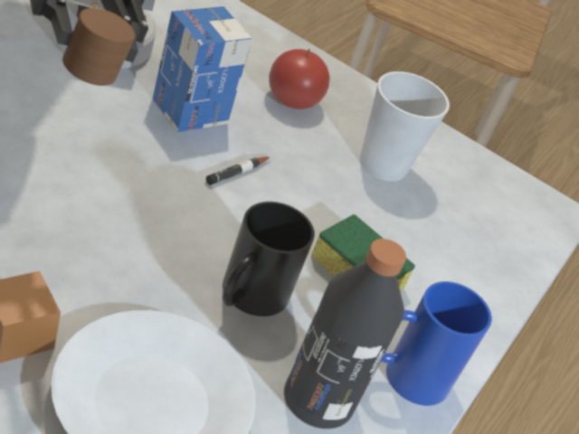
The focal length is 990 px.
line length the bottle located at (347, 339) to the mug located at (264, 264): 0.14 meters.
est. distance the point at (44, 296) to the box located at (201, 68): 0.36 meters.
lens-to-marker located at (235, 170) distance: 1.12 meters.
